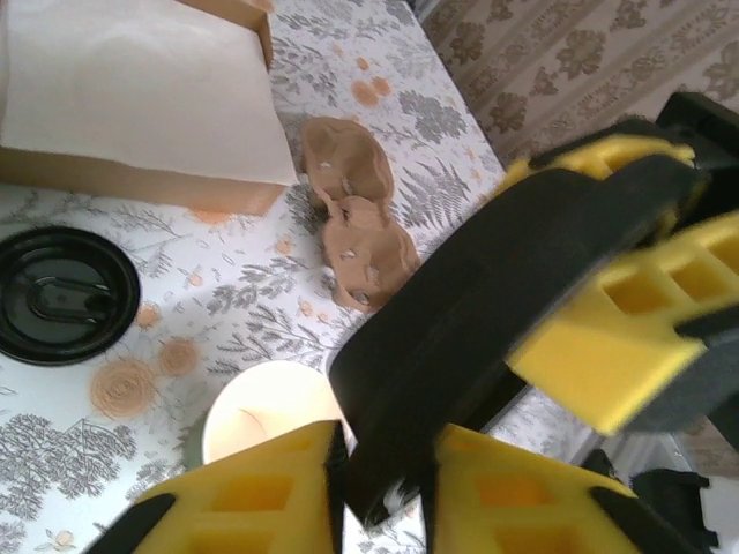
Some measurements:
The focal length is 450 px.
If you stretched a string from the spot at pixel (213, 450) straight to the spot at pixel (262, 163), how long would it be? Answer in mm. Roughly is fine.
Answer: In the real scene, the spot at pixel (213, 450) and the spot at pixel (262, 163) are separated by 230 millimetres, point to point.
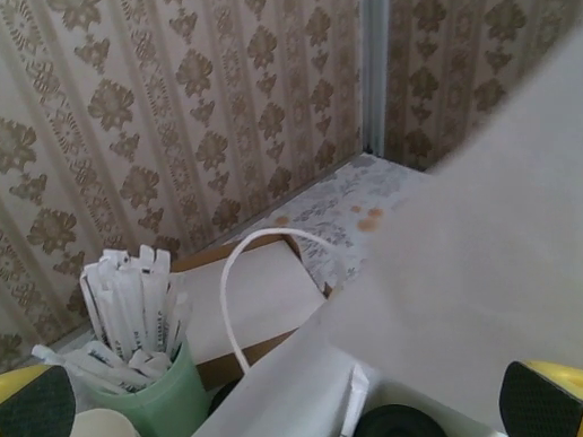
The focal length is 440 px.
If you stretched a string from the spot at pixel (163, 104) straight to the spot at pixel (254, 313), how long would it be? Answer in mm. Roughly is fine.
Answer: In the real scene, the spot at pixel (163, 104) and the spot at pixel (254, 313) are separated by 340 millimetres, point to point.
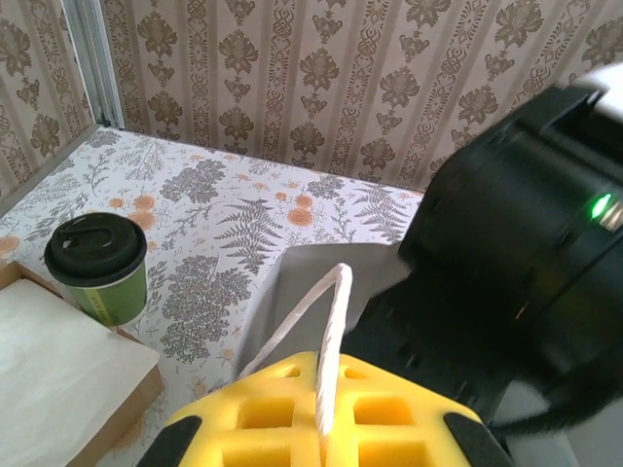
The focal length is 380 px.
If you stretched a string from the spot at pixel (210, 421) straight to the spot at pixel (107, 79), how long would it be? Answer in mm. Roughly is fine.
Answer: In the real scene, the spot at pixel (210, 421) and the spot at pixel (107, 79) are separated by 797 millimetres, point to point.
